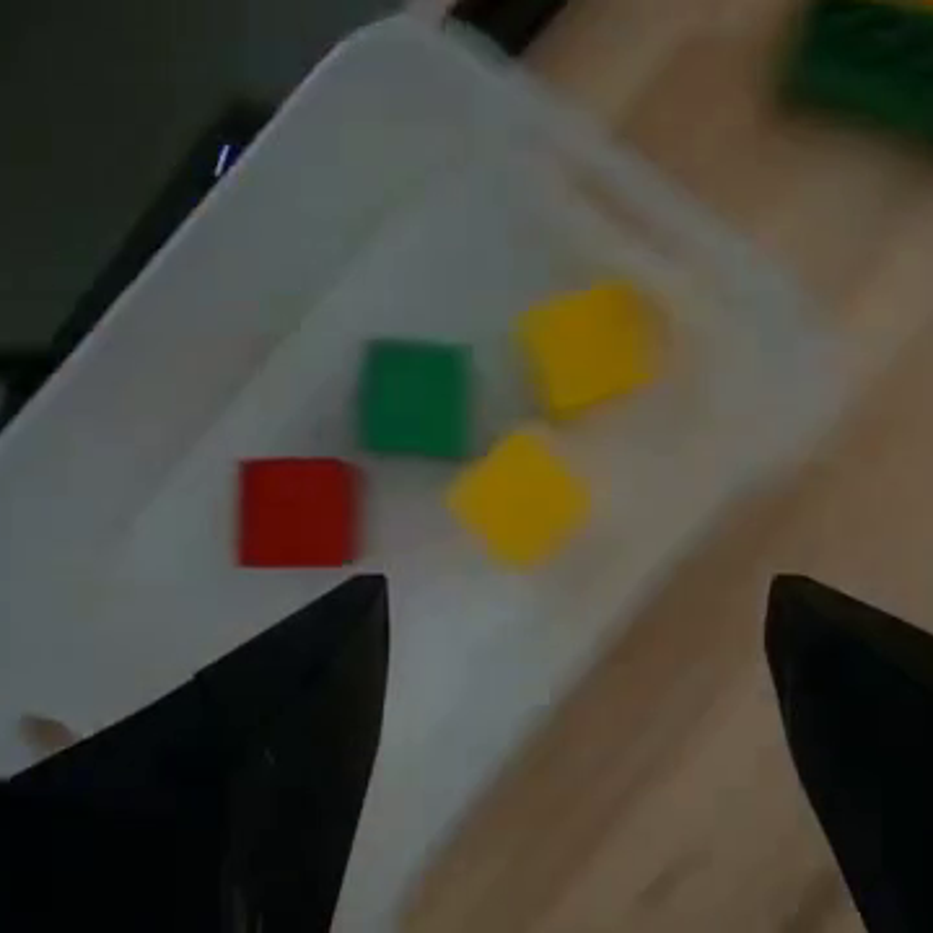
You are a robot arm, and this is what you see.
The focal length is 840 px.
I need to move sideways to line up with the small red cube at (x=296, y=491), and the move is 7.1 cm left.
To aim the arm at the green cube at (x=413, y=379), jog it 3.8 cm left and 0.1 cm up.
The remaining forward travel before the fingers are even with the small red cube at (x=296, y=491) is 12.2 cm.
The lateral offset of the yellow brick at (x=517, y=496) from the gripper fingertips is 1.0 cm left.
The forward distance from the fingertips along the gripper's axis to the green cube at (x=413, y=379) is 12.8 cm.
In the gripper's forward direction, the gap from the tips to the yellow brick at (x=517, y=496) measures 11.8 cm.
